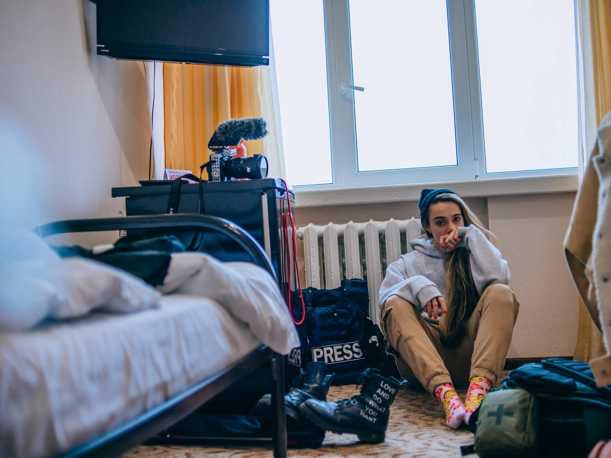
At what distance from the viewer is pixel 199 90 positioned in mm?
2360

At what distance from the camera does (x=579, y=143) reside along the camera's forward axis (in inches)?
92.4

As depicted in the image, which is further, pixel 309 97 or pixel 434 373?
pixel 309 97

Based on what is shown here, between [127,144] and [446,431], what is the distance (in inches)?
64.7

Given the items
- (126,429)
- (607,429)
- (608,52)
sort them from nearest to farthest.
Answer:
(126,429), (607,429), (608,52)

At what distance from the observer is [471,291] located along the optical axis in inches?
77.5

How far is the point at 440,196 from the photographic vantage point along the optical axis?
6.94ft

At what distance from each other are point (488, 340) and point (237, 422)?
879mm

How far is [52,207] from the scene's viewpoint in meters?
1.54

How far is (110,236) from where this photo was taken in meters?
1.97

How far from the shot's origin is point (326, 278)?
2479 mm

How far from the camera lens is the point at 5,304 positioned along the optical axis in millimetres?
459

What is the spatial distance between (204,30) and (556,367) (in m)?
1.73

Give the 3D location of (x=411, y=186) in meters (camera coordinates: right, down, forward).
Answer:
(0.54, -0.22, 2.52)

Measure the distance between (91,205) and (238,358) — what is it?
1.16m

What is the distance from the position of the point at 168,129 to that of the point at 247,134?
567 millimetres

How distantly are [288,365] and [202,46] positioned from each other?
1.35 metres

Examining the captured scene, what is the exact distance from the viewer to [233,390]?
1.73 m

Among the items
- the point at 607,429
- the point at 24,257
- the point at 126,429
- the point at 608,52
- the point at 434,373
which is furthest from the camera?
the point at 608,52

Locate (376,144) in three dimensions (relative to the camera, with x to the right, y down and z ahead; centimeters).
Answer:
(39, -46, 270)

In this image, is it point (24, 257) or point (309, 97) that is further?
point (309, 97)

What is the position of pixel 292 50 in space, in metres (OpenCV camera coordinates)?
(-0.07, -0.97, 2.69)
